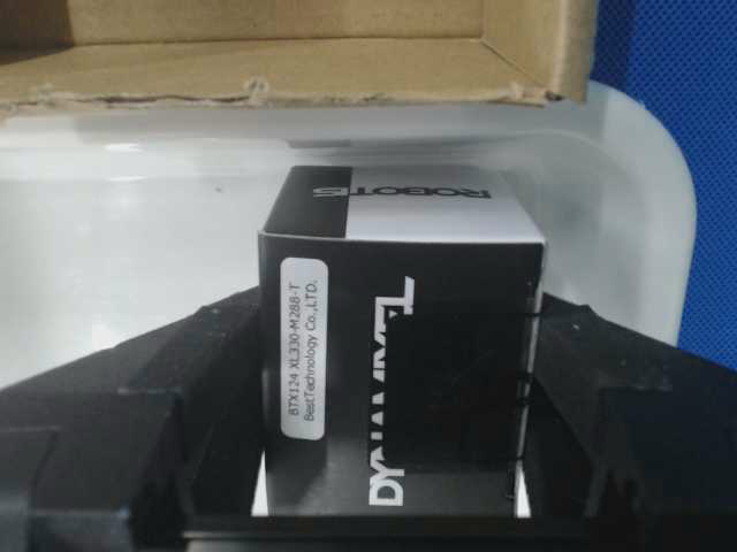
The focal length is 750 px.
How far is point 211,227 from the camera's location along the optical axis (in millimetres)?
184

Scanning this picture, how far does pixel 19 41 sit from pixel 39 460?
12.5 centimetres

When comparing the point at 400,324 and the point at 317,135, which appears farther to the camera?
the point at 317,135

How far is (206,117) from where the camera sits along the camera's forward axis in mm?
141

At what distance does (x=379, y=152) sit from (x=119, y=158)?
6.2 cm

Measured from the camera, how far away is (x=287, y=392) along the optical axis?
0.130m

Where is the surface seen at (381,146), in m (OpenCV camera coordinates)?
(0.004, -0.033, 0.174)

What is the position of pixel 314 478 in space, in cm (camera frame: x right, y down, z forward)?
(-0.9, 3.5, 13.5)

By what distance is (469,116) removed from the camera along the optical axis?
137mm

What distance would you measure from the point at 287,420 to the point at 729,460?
2.96 inches

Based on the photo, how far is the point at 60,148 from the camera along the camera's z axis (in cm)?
17.6

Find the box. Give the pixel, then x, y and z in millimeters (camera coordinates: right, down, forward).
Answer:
(397, 358), at (6, 12, 126)

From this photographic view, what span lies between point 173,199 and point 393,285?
82 mm

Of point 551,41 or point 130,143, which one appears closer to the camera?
point 551,41

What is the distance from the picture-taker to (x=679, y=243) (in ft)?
0.470

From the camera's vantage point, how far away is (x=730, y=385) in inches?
3.68

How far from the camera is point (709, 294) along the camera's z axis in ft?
0.625

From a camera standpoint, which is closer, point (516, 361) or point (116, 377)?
point (116, 377)
